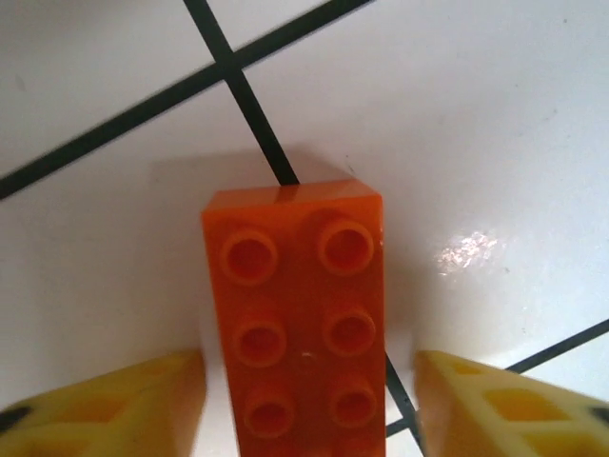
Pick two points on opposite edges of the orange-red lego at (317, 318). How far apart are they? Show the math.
Real span ≈ 3.1 cm
Opposite edges: (216, 320), (383, 317)
Span in the image = √((383 − 216)² + (320 − 317)²) = 167 px
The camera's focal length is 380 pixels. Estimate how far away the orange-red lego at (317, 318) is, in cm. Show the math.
Distance = focal length × real span / span in the image = 380 × 3.1 / 167 = 7.1 cm
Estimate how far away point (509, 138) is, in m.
0.083
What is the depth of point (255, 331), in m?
0.070
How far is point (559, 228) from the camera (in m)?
0.091
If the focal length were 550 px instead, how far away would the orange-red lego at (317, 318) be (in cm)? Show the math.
Distance = focal length × real span / span in the image = 550 × 3.1 / 167 = 10.2 cm
